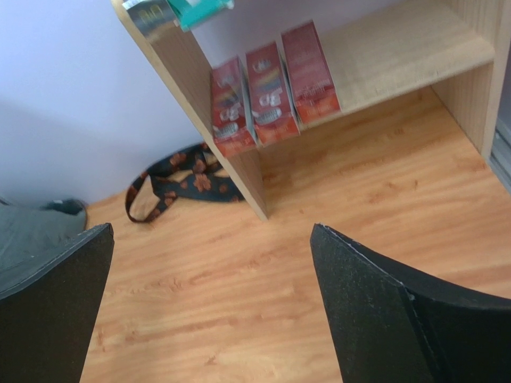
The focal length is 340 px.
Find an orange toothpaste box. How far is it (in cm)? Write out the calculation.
Location: (231, 110)
Endpoints: (212, 110), (249, 103)
Span in the image = √((249 - 212)² + (110 - 103)²) = 38 px
True span ≈ 6.1 cm
Distance from the camera = focal length · true span / span in the image = 340 · 6.1 / 38 = 54.6 cm
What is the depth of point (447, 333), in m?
0.061
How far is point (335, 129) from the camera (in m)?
0.733
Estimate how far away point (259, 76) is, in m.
0.542
